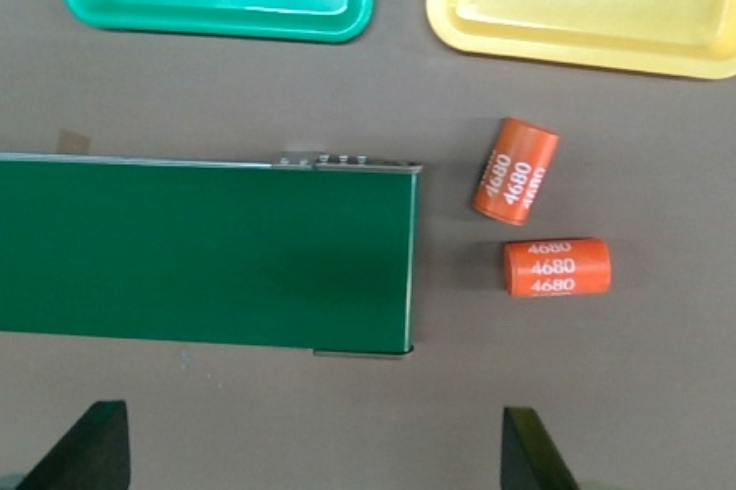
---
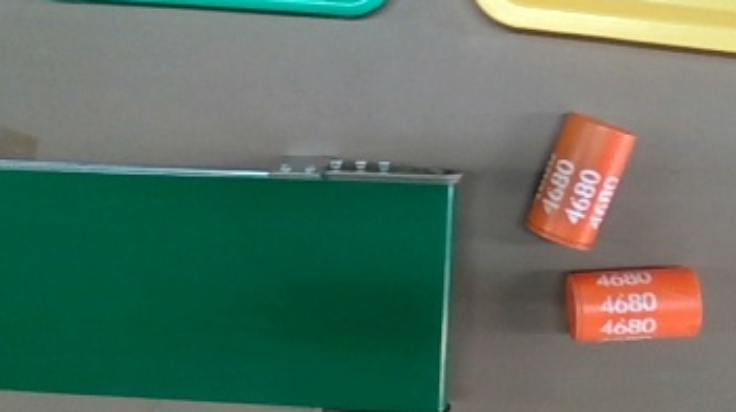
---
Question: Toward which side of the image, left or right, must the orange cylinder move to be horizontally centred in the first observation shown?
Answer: Left.

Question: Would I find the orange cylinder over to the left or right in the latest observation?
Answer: Right.

